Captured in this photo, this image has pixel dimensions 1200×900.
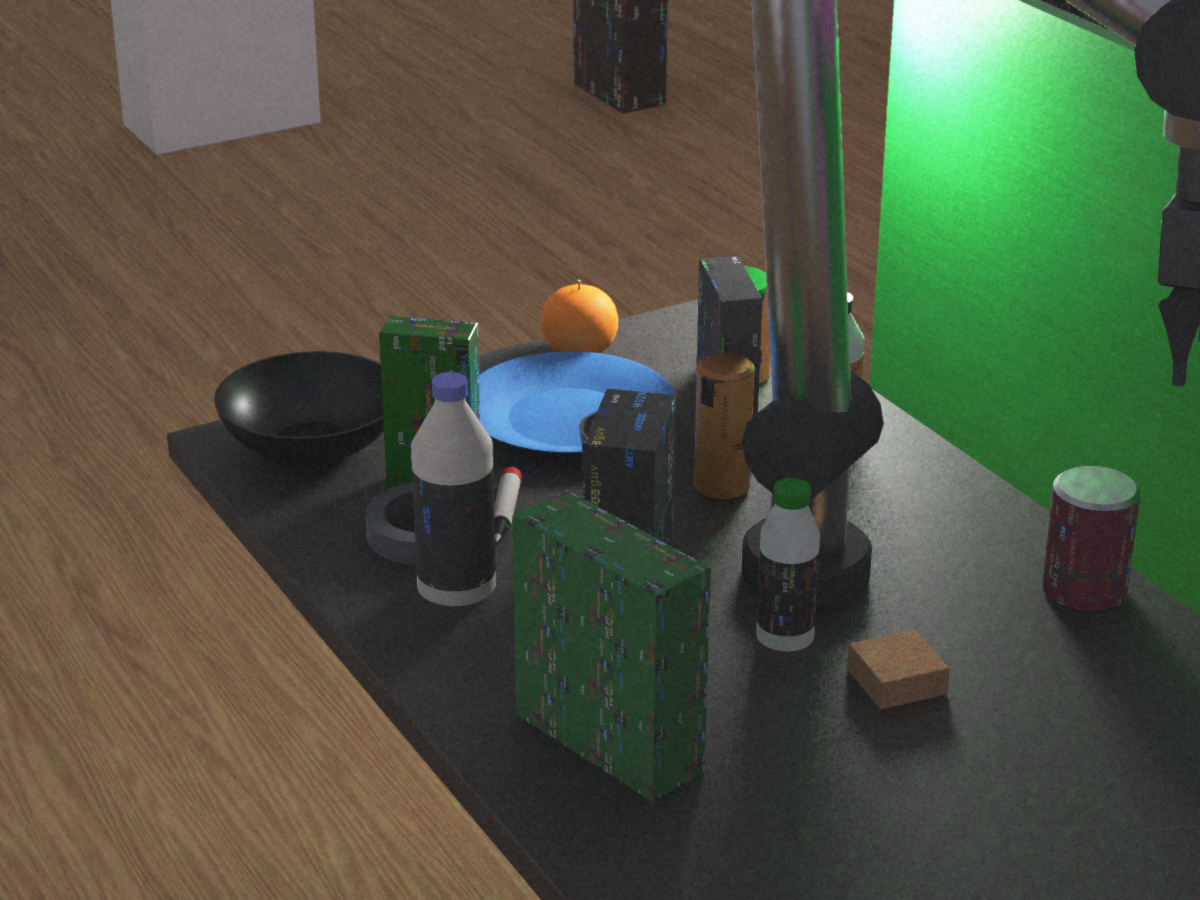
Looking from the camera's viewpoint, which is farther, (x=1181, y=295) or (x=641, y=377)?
(x=641, y=377)

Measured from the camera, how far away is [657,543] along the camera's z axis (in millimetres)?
1750

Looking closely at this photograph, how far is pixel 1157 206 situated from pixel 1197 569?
37.0 centimetres

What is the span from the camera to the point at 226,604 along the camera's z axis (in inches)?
135.80

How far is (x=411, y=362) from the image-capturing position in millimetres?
2120

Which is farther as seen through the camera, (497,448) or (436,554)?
(497,448)

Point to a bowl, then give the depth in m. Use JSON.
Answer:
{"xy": [304, 406], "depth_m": 2.318}

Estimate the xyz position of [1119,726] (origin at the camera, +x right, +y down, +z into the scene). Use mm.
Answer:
(419, 223, 1867)

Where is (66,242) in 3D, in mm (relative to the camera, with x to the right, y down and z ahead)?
(-1060, -412, 4594)

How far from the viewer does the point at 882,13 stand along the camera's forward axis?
582.8cm

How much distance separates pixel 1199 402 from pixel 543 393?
651 millimetres

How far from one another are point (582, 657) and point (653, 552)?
0.108 metres

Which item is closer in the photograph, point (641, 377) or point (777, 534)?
point (777, 534)

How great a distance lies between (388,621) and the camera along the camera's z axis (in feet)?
6.558

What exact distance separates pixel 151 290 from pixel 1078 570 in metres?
2.753

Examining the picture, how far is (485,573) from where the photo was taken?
201.9 cm

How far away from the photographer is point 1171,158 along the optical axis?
2213mm

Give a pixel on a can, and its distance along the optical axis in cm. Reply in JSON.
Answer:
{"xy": [1090, 539], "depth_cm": 197.2}

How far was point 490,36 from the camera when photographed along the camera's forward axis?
567.1 centimetres
